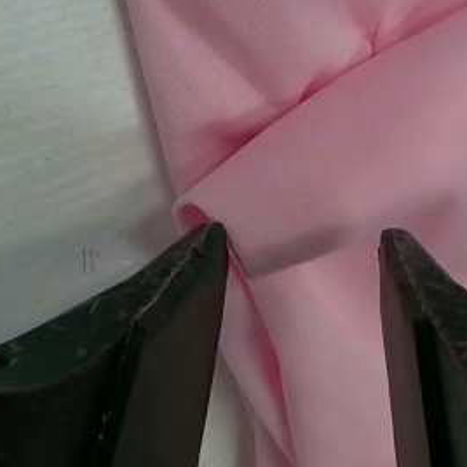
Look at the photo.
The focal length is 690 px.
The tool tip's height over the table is 4.7 cm.
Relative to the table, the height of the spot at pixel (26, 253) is 0.0 cm.
